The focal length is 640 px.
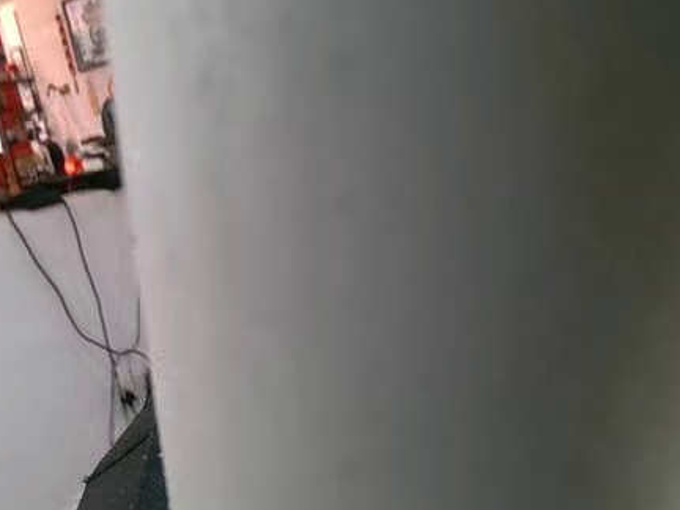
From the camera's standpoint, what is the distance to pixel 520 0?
40 mm

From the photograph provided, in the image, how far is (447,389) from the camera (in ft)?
0.159

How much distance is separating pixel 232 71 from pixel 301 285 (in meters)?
0.016

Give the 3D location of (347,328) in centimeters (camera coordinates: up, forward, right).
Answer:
(-0.5, 4.8, 0.1)

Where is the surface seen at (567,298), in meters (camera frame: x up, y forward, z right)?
(-0.003, 0.046, 0.016)

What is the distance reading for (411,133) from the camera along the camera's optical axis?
4.3 centimetres

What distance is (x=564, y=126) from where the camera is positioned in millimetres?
42

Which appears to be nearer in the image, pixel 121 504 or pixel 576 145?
pixel 576 145

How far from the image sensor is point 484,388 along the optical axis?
4.8 cm

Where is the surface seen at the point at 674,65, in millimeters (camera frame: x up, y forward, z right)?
(12, 43, 21)

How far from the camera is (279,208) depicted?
1.79 inches

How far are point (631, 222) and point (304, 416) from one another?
2.8 cm

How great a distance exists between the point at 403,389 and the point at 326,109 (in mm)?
22

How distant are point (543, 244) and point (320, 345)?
0.058 feet

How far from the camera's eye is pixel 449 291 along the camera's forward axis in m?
0.046

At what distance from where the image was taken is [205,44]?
43mm

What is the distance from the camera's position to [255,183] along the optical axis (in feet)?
0.149
